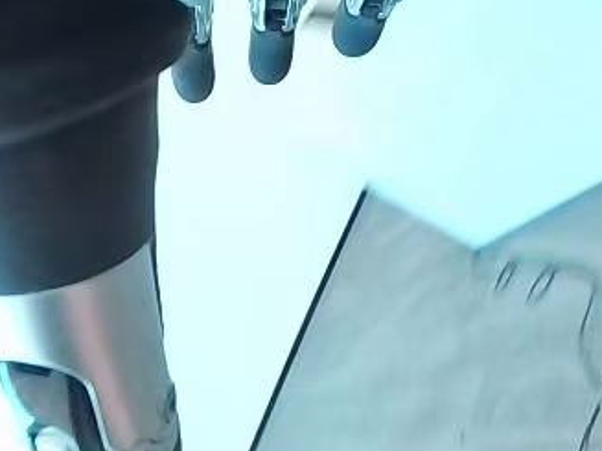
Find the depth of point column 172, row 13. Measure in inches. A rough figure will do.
5
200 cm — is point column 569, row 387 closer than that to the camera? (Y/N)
Y
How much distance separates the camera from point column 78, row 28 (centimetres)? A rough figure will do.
11
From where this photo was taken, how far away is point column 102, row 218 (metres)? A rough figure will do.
0.14
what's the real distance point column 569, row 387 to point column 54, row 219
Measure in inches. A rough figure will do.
53
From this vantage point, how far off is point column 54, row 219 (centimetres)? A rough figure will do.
13
